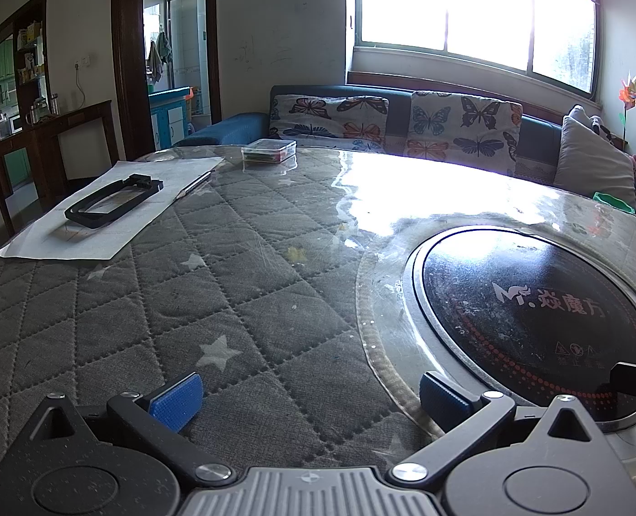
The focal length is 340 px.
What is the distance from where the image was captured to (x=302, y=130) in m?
1.643

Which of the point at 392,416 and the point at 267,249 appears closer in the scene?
the point at 392,416

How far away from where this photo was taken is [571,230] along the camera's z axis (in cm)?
33.0

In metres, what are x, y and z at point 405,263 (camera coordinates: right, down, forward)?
(0.067, 0.004, 0.252)

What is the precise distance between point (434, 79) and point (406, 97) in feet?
2.600

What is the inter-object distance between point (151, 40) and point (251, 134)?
279.4 centimetres

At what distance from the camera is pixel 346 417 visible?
0.139 meters

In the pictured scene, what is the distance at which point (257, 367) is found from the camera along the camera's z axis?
6.44 inches

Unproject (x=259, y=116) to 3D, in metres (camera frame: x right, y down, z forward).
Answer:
(-0.301, -0.756, 1.664)

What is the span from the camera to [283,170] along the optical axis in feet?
1.436

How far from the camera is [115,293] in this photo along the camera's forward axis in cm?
21.2

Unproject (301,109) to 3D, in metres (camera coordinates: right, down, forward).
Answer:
(-0.084, -0.781, 1.651)

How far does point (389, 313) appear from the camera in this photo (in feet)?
0.663

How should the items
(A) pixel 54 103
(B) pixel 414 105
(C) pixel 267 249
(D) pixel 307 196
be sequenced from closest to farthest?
(C) pixel 267 249 < (D) pixel 307 196 < (B) pixel 414 105 < (A) pixel 54 103

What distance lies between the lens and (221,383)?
0.504ft

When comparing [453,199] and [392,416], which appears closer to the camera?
[392,416]

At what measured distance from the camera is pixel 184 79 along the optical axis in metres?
3.433

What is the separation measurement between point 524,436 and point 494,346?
0.382ft

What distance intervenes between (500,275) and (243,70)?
202.7cm

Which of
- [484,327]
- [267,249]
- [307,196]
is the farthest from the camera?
[307,196]

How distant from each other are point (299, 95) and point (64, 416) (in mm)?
1857

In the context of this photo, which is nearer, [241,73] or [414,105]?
[414,105]

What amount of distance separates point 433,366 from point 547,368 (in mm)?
79
